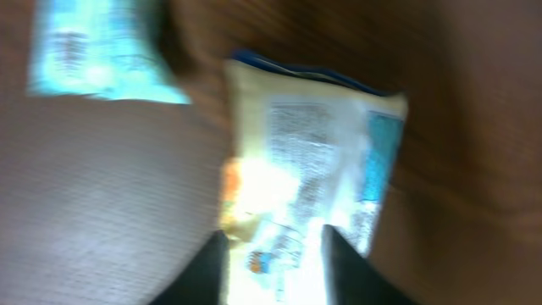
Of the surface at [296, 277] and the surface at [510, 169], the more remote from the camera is the surface at [510, 169].
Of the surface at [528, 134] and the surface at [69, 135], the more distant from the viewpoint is the surface at [528, 134].
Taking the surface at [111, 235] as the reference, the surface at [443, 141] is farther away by two inches.
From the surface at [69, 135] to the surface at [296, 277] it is seven inches.
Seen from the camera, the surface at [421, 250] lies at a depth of ten inches.
